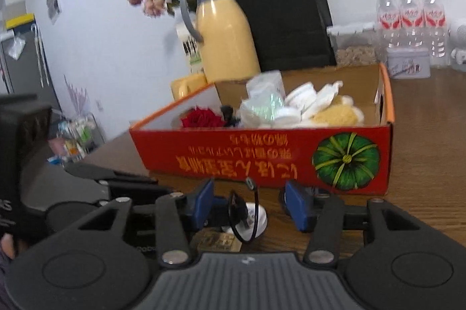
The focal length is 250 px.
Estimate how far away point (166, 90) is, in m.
1.125
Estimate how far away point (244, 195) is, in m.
0.252
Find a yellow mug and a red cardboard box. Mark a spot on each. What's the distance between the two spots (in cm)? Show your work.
Yellow mug: at (184, 85), depth ~ 58.4 cm
Red cardboard box: at (338, 159), depth ~ 20.0 cm
Difference across the image ~ 26.3 cm
Depth difference = 58.4 - 20.0 = 38.4 cm
Straight-line distance = sqrt(difference across the image**2 + depth difference**2) = sqrt(26.3**2 + 38.4**2) = 46.5 cm
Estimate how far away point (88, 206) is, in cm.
13.0
